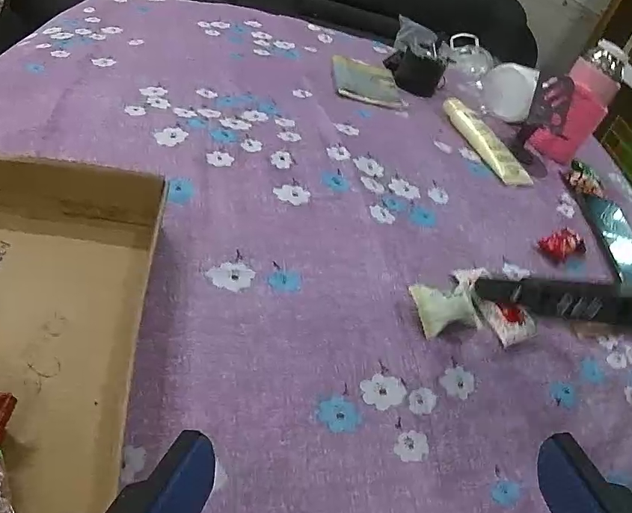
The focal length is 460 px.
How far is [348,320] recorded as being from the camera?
266 mm

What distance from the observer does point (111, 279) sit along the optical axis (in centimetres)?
23.7

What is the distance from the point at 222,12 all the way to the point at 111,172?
46.0 centimetres

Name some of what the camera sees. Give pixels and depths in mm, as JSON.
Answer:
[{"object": "cardboard box", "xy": [31, 244], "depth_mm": 235}, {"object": "purple flowered cloth", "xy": [263, 214], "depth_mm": 311}]

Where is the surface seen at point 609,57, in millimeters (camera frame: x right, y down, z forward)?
(353, -265, 451)

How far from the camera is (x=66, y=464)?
16.1 centimetres

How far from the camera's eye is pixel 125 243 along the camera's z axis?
0.256 metres

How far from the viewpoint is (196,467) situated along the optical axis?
0.102 m

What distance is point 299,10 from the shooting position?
127.2cm

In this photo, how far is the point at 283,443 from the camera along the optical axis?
0.201m

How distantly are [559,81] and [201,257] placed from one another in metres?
0.458

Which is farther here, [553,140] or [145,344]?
[553,140]

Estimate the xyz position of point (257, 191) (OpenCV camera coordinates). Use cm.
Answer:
(-4.2, -4.7, 32.7)

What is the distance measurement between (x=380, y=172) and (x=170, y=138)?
17.6 cm

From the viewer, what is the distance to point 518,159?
50.7cm

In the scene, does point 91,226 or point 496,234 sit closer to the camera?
point 91,226

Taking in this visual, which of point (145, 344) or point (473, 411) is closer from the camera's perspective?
point (145, 344)

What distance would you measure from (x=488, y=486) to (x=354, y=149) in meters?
0.297
